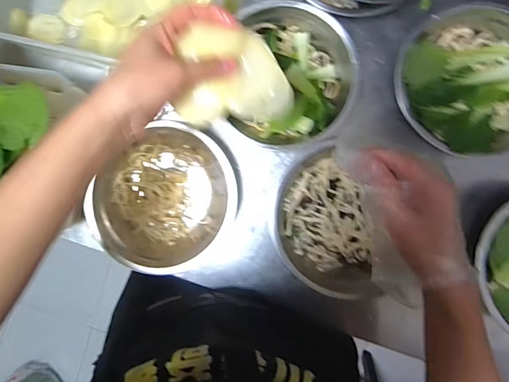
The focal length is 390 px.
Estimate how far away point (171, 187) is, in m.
0.506
